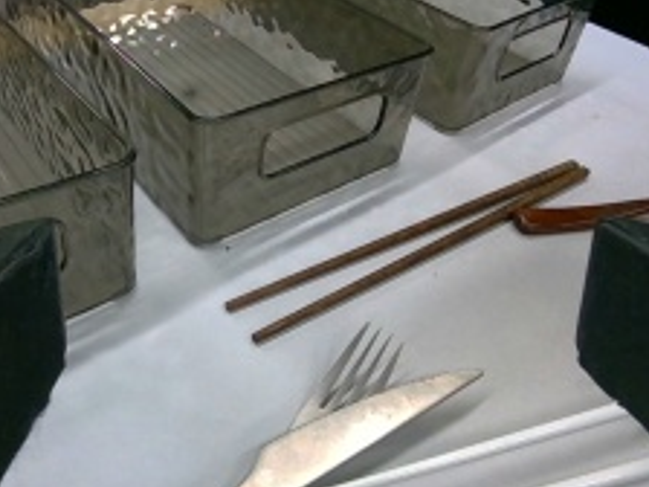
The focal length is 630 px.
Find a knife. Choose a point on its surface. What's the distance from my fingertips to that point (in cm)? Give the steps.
Where the fingertips would meet: pixel (329, 239), depth ≈ 11.2 cm
Knife: pixel (328, 442), depth ≈ 23.1 cm
Forward = object depth - fingertip depth = 23.1 - 11.2 = 11.9 cm
Right of the fingertips ≈ 1.1 cm
Down from the fingertips ≈ 8.2 cm
Distance = √(forward² + right² + down²) = √(11.9² + 1.1² + 8.2²) = 14.5 cm
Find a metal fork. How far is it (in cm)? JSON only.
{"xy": [360, 375], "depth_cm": 26.7}
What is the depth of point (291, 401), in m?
0.254
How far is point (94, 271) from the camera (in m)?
0.264
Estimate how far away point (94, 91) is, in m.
0.354
